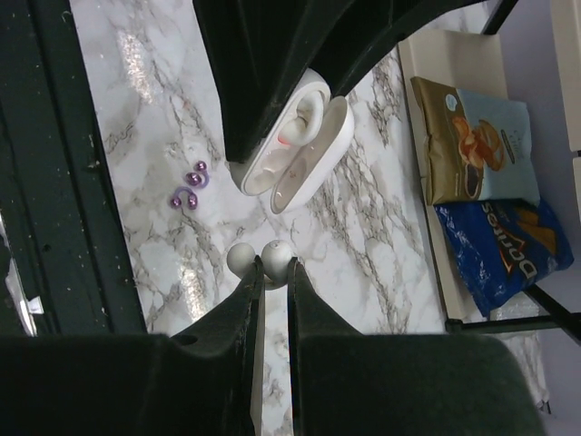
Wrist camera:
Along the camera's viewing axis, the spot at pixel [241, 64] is 15 cm out.
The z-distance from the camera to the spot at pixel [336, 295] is 49 cm.
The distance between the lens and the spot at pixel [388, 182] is 54 cm.
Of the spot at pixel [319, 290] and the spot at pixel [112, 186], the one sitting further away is the spot at pixel [319, 290].
